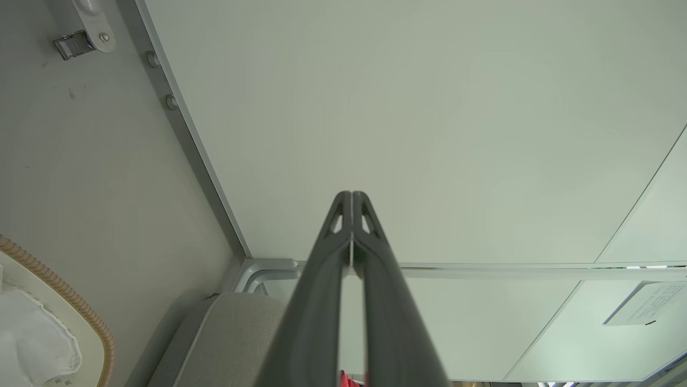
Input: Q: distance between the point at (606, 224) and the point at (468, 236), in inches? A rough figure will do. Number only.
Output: 14
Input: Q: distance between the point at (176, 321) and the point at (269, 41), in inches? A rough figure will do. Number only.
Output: 28
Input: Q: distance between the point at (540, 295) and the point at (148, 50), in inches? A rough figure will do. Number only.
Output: 52
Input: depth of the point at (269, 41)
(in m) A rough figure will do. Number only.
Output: 0.50
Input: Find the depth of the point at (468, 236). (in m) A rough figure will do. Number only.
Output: 0.74
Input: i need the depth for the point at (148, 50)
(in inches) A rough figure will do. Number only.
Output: 23
